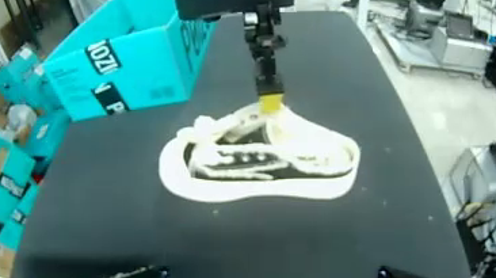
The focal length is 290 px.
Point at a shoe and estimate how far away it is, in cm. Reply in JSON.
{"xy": [251, 153], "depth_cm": 30.2}
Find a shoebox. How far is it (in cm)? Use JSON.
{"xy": [133, 58], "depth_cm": 41.7}
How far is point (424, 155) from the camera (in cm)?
39.9
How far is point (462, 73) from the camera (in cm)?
172.9
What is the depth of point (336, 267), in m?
0.309
